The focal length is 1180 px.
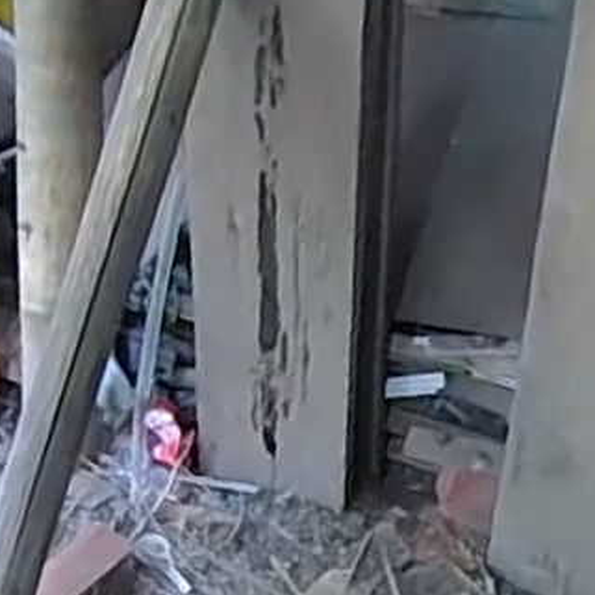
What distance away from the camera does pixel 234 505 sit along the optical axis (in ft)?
4.181

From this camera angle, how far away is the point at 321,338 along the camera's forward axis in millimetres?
1203

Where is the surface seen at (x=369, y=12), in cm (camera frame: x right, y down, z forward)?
(6.1, -24.6, 106.6)

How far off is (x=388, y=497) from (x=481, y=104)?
0.452 metres

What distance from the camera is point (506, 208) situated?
52.11 inches

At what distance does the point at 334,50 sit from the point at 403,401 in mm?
407

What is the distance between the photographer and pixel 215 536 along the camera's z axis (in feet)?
4.067

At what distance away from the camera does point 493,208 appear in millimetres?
1321

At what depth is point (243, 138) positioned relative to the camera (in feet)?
3.758

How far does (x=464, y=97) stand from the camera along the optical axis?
1.372 metres

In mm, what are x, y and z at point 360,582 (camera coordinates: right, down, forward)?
(63, 283, 1166)

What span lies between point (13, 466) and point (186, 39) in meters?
0.385

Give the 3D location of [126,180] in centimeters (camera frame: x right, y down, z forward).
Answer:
(-14.3, -9.7, 99.6)

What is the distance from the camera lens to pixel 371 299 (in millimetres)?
1195

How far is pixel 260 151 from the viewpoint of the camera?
1.147 m
